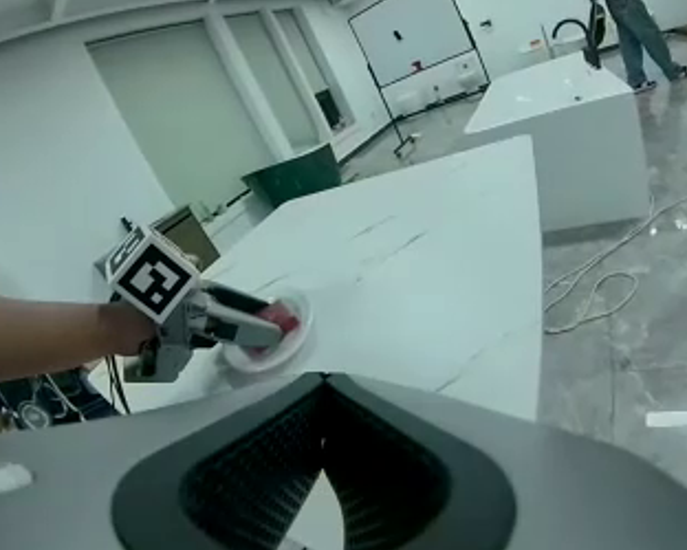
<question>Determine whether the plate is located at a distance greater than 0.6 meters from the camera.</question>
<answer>No</answer>
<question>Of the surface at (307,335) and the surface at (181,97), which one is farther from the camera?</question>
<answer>The surface at (181,97)</answer>
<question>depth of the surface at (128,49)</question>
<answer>2.58 meters</answer>
